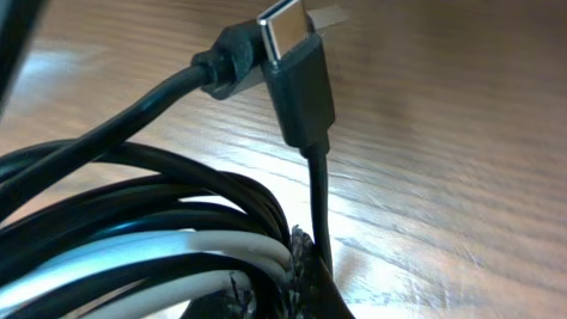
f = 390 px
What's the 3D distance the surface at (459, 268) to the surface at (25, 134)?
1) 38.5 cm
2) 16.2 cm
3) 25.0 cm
3

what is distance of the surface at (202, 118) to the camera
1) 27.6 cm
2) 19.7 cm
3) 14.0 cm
2

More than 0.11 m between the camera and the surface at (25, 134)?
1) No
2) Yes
2

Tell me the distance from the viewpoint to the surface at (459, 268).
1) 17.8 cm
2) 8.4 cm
1

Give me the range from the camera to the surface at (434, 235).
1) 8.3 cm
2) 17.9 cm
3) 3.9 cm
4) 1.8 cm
2

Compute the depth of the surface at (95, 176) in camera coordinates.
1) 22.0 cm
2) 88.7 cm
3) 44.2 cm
1

